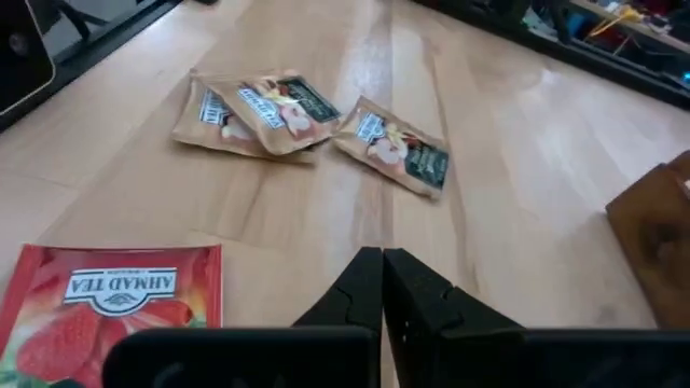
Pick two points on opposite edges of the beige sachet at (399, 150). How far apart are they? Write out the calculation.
True size ≈ 7.6 cm
Opposite edges: (345, 119), (444, 176)
Size in the image = √((444 - 345)² + (176 - 119)²) = 114 px
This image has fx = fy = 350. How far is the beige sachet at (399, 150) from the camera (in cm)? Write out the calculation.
Distance = focal length × true size / size in the image = 350 × 7.6 / 114 = 23.3 cm
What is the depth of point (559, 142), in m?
0.33
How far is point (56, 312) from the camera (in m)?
0.11
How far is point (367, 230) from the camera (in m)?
0.18
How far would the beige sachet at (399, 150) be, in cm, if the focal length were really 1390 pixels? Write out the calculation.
Distance = focal length × true size / size in the image = 1390 × 7.6 / 114 = 92.7 cm
